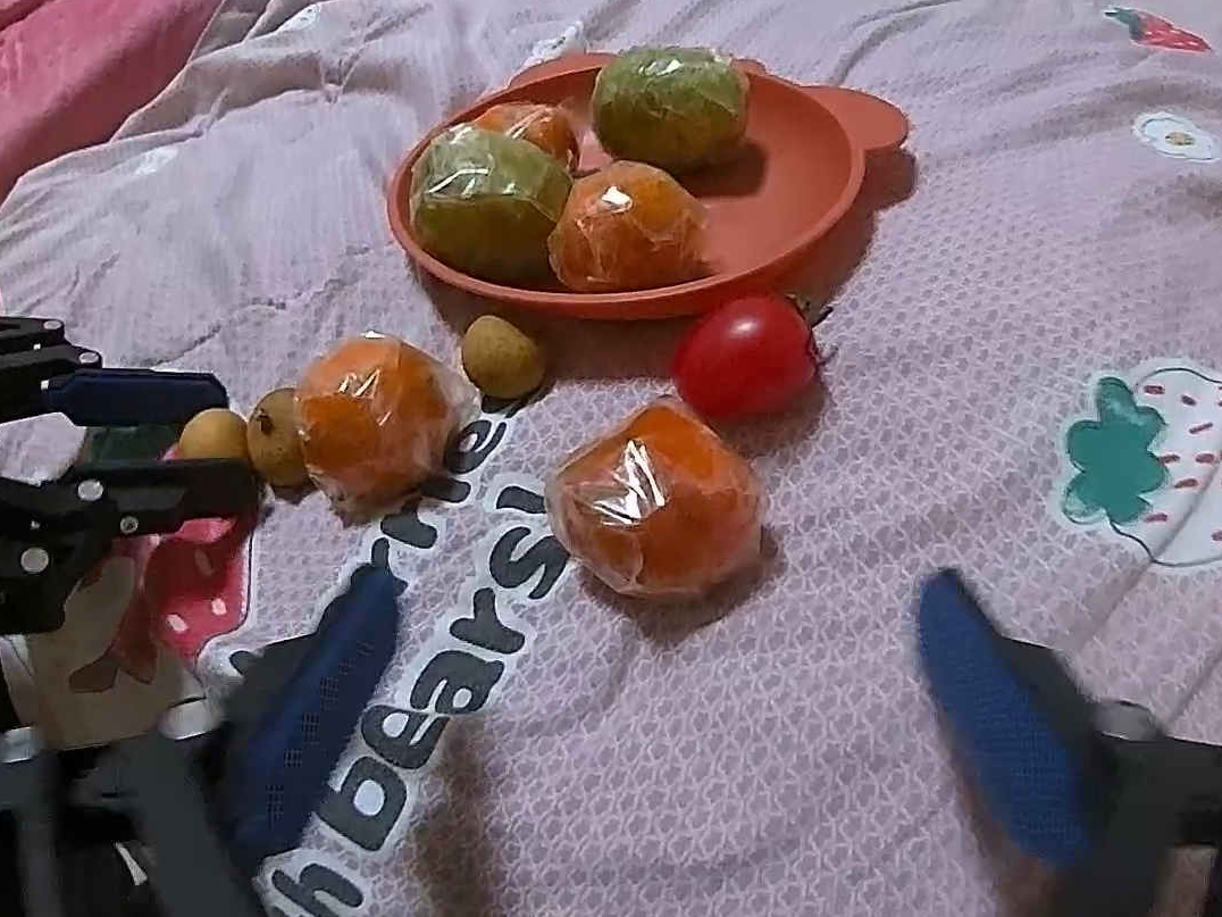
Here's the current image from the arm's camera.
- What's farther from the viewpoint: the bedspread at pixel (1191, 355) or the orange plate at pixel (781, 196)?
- the orange plate
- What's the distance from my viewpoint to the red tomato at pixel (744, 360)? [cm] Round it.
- 15 cm
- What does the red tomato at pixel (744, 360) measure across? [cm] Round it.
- 3 cm
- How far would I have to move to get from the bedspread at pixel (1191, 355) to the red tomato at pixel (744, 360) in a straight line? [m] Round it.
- 0.12 m
